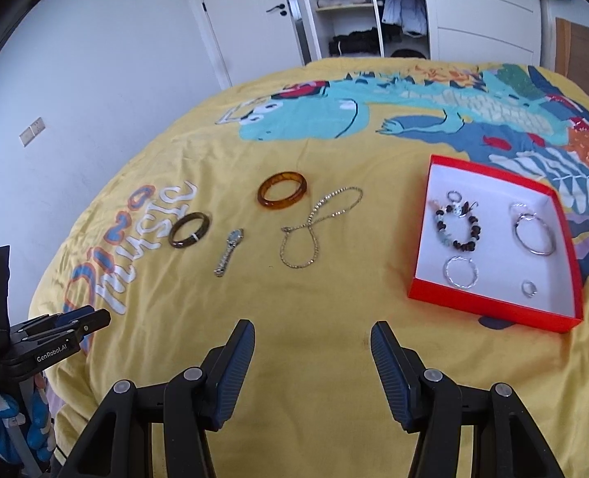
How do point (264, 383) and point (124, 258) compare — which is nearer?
point (264, 383)

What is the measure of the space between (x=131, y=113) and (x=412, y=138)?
1.806m

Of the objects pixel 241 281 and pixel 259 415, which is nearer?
pixel 259 415

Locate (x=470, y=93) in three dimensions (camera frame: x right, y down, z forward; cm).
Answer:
(49.6, -44.6, 51.5)

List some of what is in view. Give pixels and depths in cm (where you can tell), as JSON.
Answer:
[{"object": "red box", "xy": [491, 304], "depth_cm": 16.7}, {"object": "chain", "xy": [310, 221]}, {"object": "yellow bedspread", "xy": [307, 309], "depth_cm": 24.4}, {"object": "watch", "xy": [229, 251], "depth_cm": 32.8}]

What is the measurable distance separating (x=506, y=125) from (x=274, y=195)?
53.6 centimetres

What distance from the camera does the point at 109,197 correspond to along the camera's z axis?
0.618 m

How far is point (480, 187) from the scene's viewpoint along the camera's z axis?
28.2 cm

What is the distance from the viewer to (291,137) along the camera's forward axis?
490mm

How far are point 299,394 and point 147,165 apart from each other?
735mm

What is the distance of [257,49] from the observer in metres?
1.681

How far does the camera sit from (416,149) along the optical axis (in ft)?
1.208

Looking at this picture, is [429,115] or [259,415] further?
[429,115]

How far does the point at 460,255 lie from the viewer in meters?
0.234

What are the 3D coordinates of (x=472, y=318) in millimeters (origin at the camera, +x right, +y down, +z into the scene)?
(165, 71, 185)

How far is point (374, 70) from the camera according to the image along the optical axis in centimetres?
75.5

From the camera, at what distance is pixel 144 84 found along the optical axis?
1375 mm

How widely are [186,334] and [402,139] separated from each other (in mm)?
449
